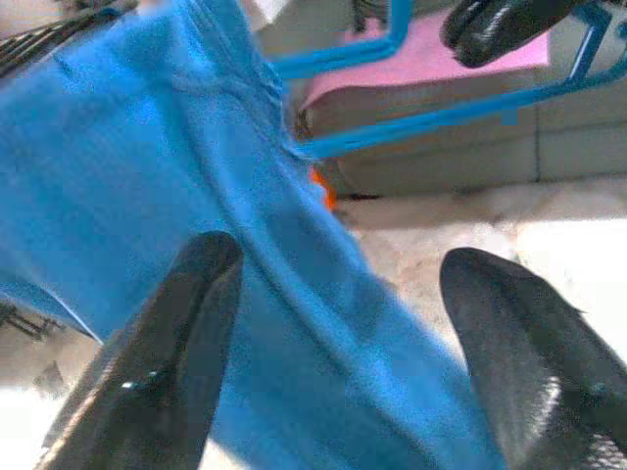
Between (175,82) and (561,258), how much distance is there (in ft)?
3.19

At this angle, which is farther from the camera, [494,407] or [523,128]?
[523,128]

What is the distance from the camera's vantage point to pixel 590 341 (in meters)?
0.06

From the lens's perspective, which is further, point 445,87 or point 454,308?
point 445,87

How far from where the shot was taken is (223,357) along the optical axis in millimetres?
82

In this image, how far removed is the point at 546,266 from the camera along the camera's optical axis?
0.89 m

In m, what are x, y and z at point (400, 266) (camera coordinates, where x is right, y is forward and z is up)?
(0.217, 1.036, -0.088)

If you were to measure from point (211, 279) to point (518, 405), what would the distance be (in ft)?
0.19

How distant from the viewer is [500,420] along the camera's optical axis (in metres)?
0.07

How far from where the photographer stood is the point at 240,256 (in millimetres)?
96

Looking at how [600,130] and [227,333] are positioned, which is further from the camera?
[600,130]

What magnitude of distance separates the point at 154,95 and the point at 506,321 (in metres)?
0.12

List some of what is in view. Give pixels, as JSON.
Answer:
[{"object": "cloth", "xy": [245, 224]}]

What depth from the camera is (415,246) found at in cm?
106.0

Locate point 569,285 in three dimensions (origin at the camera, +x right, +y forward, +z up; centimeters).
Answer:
(54.3, 84.9, -11.2)

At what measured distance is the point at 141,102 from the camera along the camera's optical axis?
5.07 inches

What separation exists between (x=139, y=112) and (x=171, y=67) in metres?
0.02

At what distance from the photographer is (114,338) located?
0.209ft
